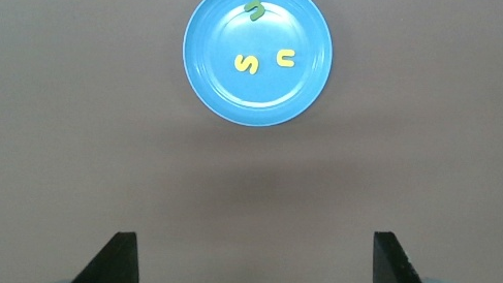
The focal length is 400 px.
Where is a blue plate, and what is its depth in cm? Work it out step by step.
Position in the image: (256, 45)
Edges: (183, 51), (332, 51)
Size in pixels = 332 - 183 = 149 px
True size ≈ 19.8 cm
Depth = focal length × true size / size in pixels = 400 × 19.8 / 149 = 53.2 cm
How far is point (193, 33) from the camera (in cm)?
53.5
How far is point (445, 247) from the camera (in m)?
0.595
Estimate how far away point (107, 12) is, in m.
0.546
